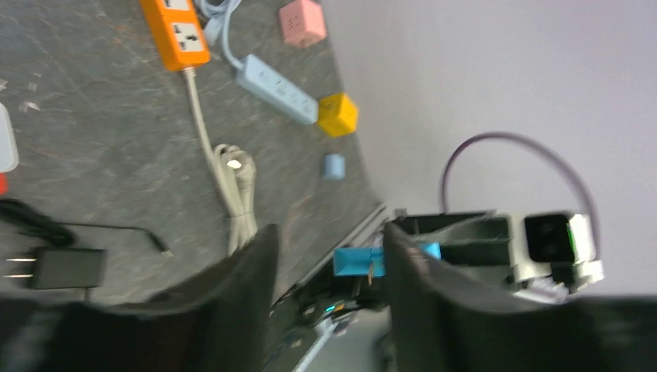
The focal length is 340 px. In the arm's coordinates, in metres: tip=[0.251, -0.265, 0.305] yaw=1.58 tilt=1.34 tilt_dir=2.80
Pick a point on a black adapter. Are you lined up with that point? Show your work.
Black adapter: at (67, 267)
Spot straight below the gripper: (85, 254)
Error right in the image ~ -0.011 m
Error up in the image ~ -0.012 m
Image right, in the arm's axes = (cos(yaw), sin(yaw)) = (cos(1.58), sin(1.58)) = (-0.009, 1.000)
Image up, in the arm's axes = (-sin(yaw), cos(yaw)) = (-1.000, -0.009)
Move = error right * image right + error up * image up = -0.011 * (-0.009, 1.000) + (-0.012) * (-1.000, -0.009) = (0.012, -0.011) m
Target = tip + move = (0.251, -0.265) + (0.012, -0.011) = (0.263, -0.276) m
Length of the move = sqrt(0.012**2 + (-0.011)**2) = 0.016 m
Lined up (within 0.02 m)? 0.016 < 0.02, so yes
